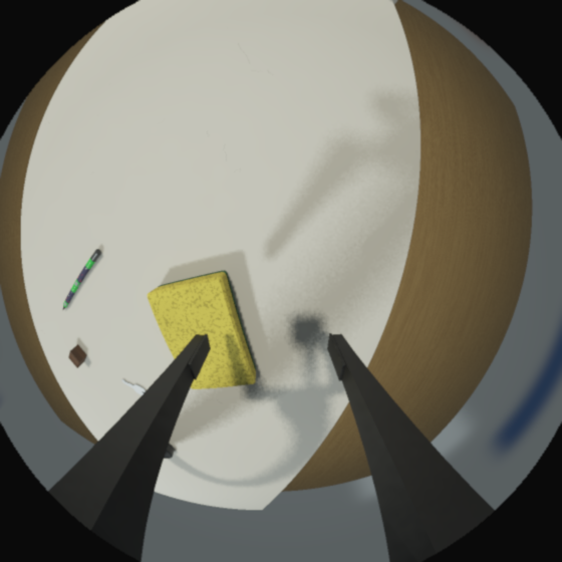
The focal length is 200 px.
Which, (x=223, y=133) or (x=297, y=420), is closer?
(x=223, y=133)

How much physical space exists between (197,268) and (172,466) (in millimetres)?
542

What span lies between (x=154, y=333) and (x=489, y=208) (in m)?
2.55

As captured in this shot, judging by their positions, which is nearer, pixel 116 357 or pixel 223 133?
pixel 223 133

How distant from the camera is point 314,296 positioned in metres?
0.18

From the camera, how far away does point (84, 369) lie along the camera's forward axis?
0.18 m

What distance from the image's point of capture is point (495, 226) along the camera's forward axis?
1.12m

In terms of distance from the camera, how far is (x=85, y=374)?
0.19 metres

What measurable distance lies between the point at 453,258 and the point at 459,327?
2.721ft

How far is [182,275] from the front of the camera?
162 mm

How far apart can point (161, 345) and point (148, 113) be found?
250 mm

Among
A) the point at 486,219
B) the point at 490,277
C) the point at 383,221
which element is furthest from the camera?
the point at 490,277

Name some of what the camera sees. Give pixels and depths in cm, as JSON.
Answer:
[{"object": "pen", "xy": [81, 277], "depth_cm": 14.1}, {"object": "sponge", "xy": [203, 316], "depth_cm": 14.8}, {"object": "key", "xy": [135, 386], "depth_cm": 19.2}, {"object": "block", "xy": [77, 355], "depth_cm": 15.8}]

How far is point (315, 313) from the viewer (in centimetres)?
18.5

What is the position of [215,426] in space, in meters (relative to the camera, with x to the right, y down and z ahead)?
(-0.099, 0.217, 0.225)

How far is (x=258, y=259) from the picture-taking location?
16.5cm

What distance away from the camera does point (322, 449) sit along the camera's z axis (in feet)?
5.53

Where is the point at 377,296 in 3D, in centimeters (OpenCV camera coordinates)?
(10.1, 1.6, 18.7)
